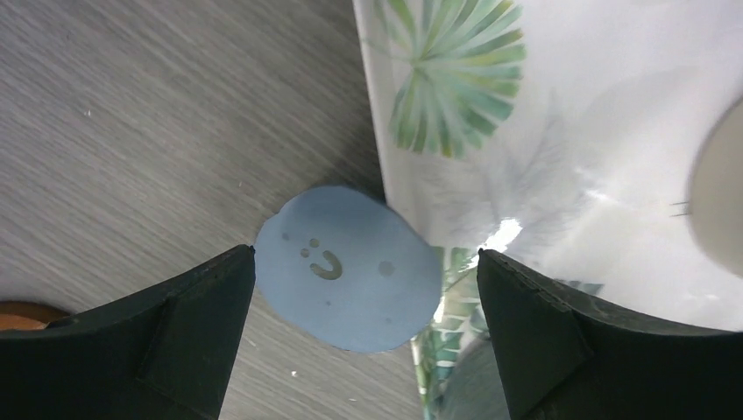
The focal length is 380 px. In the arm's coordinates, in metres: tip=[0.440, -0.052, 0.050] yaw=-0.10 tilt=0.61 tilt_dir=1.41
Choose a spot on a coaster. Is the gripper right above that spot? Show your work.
Coaster: at (349, 269)
Where the gripper would land: (364, 251)
Offset right in the picture ≈ -0.006 m
Offset up in the picture ≈ -0.009 m
Picture right, in the arm's axes = (cos(yaw), sin(yaw)) = (cos(-0.10), sin(-0.10)) = (0.995, -0.100)
Picture up, in the arm's axes = (-sin(yaw), cos(yaw)) = (0.100, 0.995)
Move = offset right * picture right + offset up * picture up = -0.006 * (0.995, -0.100) + (-0.009) * (0.100, 0.995) = (-0.007, -0.008) m
Target = tip + move = (0.440, -0.052) + (-0.007, -0.008) = (0.433, -0.060) m
Length of the move = sqrt((-0.007)^2 + (-0.008)^2) = 0.011 m
Lined up (within 0.02 m)? 0.011 < 0.02, so yes
